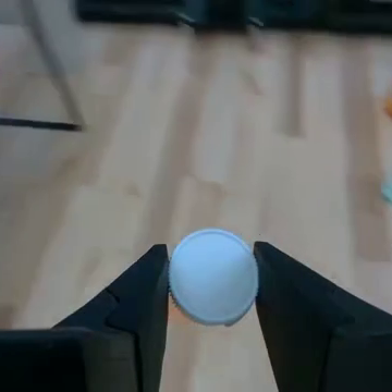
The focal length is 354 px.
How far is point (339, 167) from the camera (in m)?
0.406
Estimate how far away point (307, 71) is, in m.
0.496
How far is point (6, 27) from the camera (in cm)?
33.8
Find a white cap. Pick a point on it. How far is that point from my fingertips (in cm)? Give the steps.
Where the fingertips would meet: at (208, 261), depth ≈ 11.0 cm
White cap: at (212, 276), depth ≈ 9.6 cm
Forward = object depth − fingertip depth = 9.6 − 11.0 = -1.4 cm
Right of the fingertips ≈ 0.0 cm
Down from the fingertips ≈ 0.2 cm
Distance = √(forward² + right² + down²) = √((-1.4)² + 0.0² + 0.2²) = 1.4 cm
